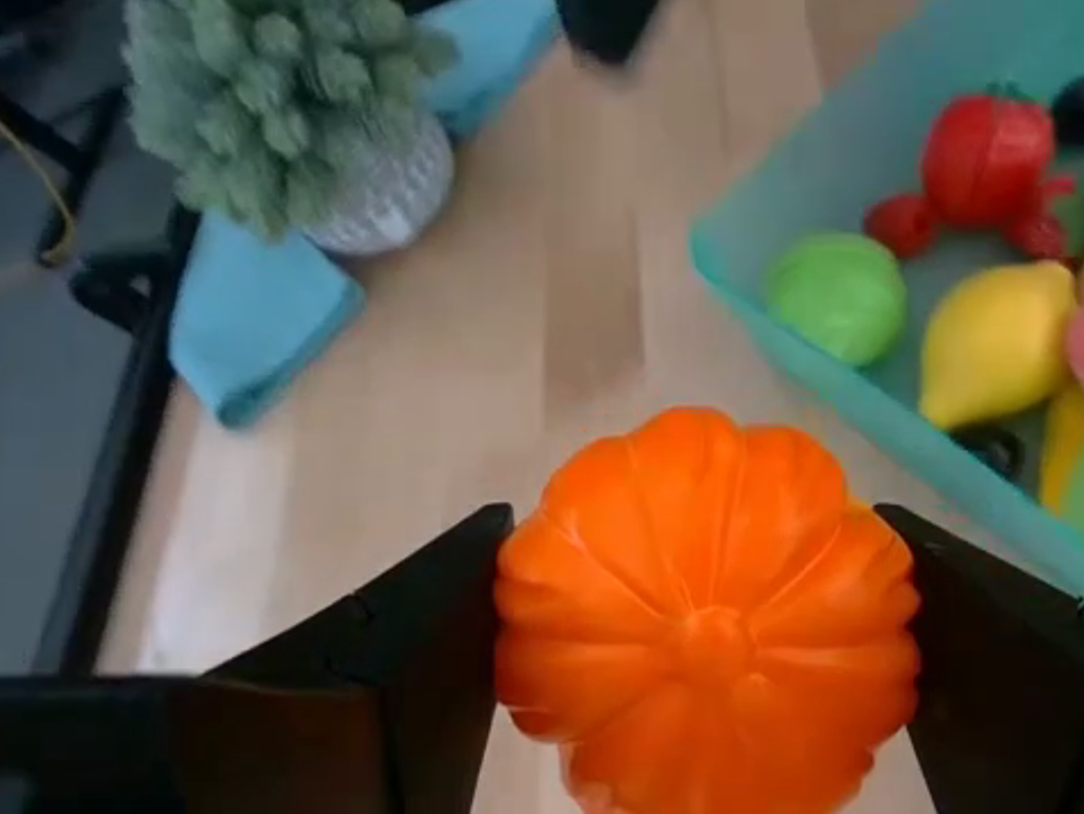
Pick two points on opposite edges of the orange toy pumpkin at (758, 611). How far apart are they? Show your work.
Real span: about 4.5 cm
Edges: (501, 611), (914, 611)
Span in pixels = 914 - 501 = 413 px
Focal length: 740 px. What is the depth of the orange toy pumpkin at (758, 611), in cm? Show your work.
Distance = focal length * real span / span in pixels = 740 * 4.5 / 413 = 8.1 cm
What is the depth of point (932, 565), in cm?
8.8
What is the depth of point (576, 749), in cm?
7.6
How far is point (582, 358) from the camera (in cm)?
32.2
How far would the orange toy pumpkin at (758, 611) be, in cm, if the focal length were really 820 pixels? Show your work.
Distance = focal length * real span / span in pixels = 820 * 4.5 / 413 = 8.9 cm
